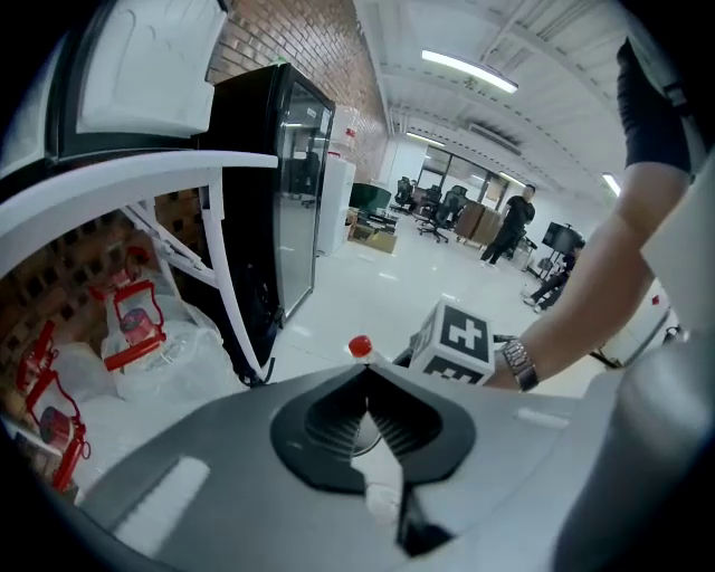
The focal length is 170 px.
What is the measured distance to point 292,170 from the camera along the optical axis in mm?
481

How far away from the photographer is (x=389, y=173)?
431.5cm

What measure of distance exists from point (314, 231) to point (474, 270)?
255.7 centimetres

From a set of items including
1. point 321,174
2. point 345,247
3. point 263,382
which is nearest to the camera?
point 263,382

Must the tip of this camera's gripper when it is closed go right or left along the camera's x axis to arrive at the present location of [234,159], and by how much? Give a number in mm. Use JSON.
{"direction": "left", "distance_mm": 144}

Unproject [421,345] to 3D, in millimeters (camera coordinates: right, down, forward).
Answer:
(60, 62, 159)

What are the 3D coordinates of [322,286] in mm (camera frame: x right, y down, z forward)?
(-277, 15, 1149)

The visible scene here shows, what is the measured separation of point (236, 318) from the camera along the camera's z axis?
36.2 centimetres

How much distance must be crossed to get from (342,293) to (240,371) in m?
0.779

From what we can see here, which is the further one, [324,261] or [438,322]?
[324,261]

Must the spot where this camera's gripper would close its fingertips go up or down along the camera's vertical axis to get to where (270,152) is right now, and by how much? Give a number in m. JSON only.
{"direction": "up", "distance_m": 0.427}

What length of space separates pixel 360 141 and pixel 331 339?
2.911 meters

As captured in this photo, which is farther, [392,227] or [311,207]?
[392,227]

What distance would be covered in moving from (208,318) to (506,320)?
223.4 cm

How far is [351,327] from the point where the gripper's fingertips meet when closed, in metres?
0.846

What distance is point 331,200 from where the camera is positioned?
1.267 metres

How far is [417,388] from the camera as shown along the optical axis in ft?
0.240

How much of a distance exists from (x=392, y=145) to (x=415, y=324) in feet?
16.572

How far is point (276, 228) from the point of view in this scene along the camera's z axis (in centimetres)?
52.0

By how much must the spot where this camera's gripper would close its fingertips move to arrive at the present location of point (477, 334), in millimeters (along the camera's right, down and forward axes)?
(101, -6, 28)

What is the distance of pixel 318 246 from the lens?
4.845 feet

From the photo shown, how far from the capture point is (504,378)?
130mm

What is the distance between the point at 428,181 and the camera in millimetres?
4282

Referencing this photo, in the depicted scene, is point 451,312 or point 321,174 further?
point 321,174

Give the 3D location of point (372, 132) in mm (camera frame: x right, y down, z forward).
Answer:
(196, -2901, 2563)

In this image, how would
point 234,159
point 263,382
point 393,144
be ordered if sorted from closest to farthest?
point 234,159 → point 263,382 → point 393,144

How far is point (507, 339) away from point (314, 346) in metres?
0.776
